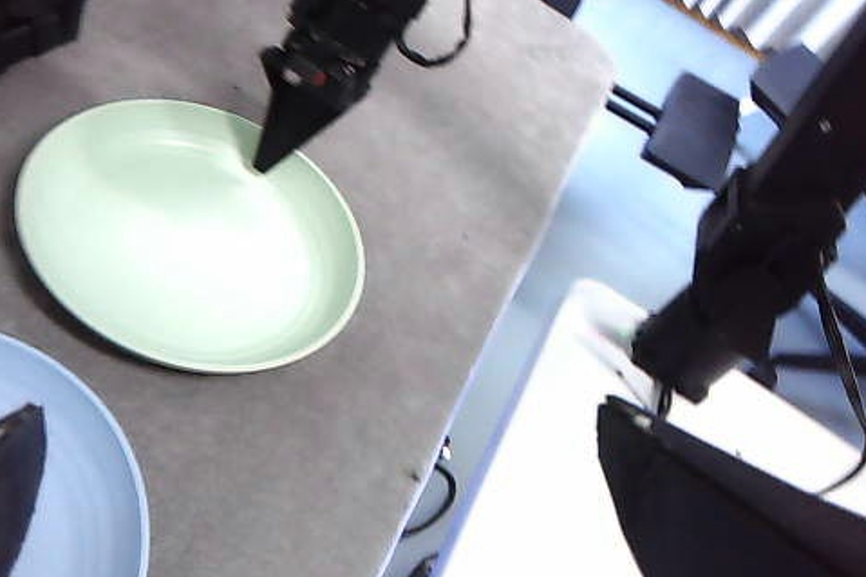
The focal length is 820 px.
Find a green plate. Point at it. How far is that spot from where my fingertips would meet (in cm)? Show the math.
Where the fingertips would meet: at (322, 428), depth ≈ 13.3 cm
Green plate: at (210, 264), depth ≈ 48.3 cm
Forward = object depth - fingertip depth = 48.3 - 13.3 = 35.0 cm
Right of the fingertips ≈ -6.6 cm
Down from the fingertips ≈ -2.5 cm
Distance = √(forward² + right² + down²) = √(35.0² + (-6.6)² + (-2.5)²) = 35.7 cm
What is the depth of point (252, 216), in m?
0.521
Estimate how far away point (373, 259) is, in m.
0.542
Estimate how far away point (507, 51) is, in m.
0.790
